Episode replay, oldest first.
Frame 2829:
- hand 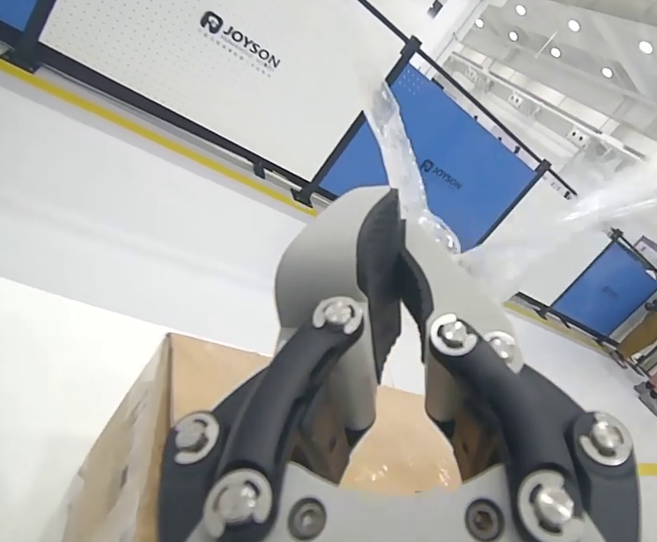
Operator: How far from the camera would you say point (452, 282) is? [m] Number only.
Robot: 0.10
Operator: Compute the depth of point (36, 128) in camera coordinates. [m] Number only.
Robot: 1.70
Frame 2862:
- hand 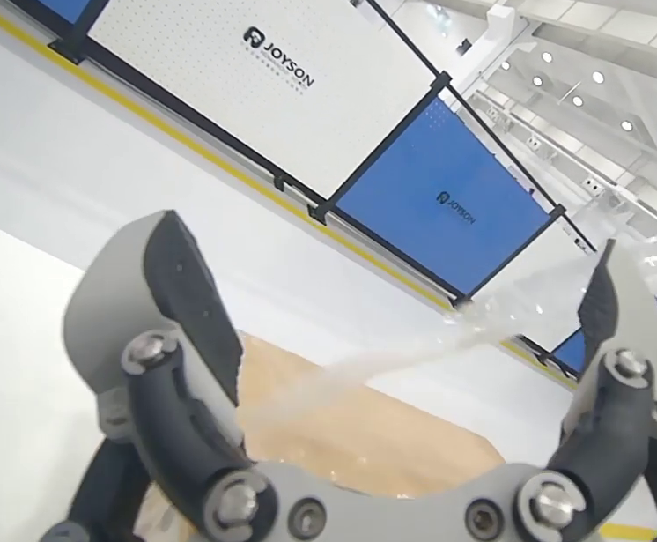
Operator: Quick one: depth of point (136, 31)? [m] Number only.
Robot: 1.96
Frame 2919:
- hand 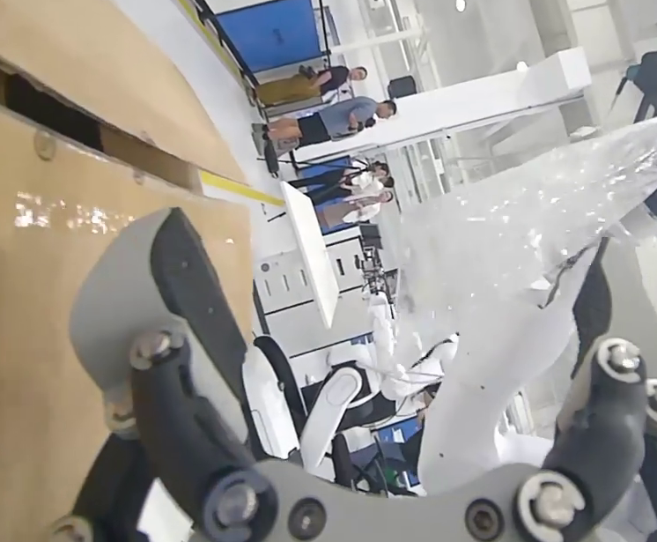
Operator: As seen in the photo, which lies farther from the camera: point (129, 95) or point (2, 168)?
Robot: point (129, 95)
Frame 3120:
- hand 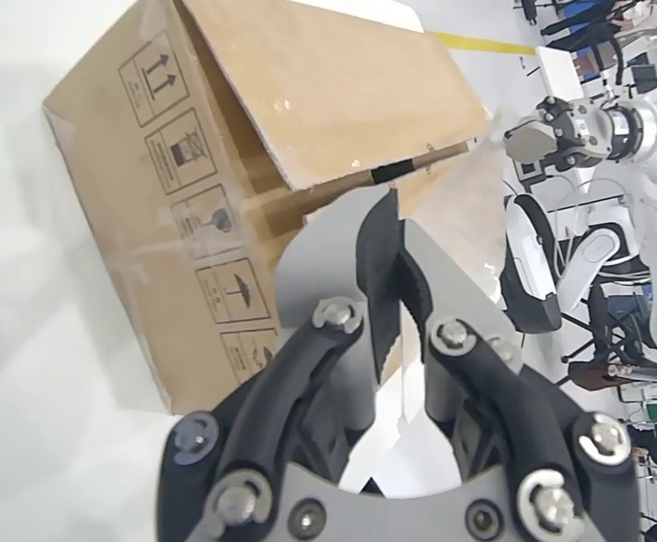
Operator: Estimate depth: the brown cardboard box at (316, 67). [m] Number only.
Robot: 0.23
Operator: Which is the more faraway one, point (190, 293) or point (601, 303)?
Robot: point (601, 303)
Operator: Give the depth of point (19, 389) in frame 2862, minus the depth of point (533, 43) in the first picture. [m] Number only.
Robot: -5.38
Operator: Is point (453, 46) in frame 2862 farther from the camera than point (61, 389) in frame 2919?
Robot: Yes.
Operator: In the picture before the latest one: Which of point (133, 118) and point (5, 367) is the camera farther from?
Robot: point (133, 118)
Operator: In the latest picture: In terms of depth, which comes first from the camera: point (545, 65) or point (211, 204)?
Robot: point (211, 204)
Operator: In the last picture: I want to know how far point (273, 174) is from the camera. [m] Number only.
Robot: 0.22
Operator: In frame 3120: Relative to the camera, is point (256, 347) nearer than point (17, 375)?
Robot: Yes.
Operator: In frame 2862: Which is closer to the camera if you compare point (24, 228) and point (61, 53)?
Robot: point (24, 228)
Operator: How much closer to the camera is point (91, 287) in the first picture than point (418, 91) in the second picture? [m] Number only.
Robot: 0.94
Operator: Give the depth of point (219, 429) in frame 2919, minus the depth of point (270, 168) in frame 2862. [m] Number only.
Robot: -2.41
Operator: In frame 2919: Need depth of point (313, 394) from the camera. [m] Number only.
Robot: 2.28
